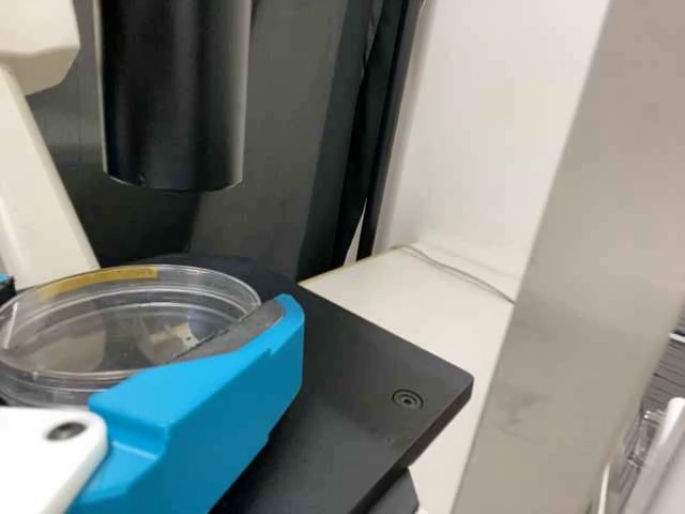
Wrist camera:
Does point (642, 26) appear deeper in the image than point (543, 338)?
Options: Yes | No
No
distance from camera to point (590, 372)?
Options: 17.3 cm | 4.2 cm | 2.1 cm | 8.5 cm
8.5 cm
Camera distance of point (504, 432)?
Options: 20.9 cm | 9.9 cm | 14.4 cm
9.9 cm
what is distance of point (530, 300) to the camera
Options: 5.1 cm | 15.4 cm | 26.8 cm | 8.9 cm
8.9 cm
Taking 120 cm as the threshold, is point (415, 35) beyond it from the camera?
Options: Yes | No
No
Say the depth of point (533, 323).
Options: 15.2 cm | 5.3 cm | 3.1 cm | 8.9 cm
8.9 cm
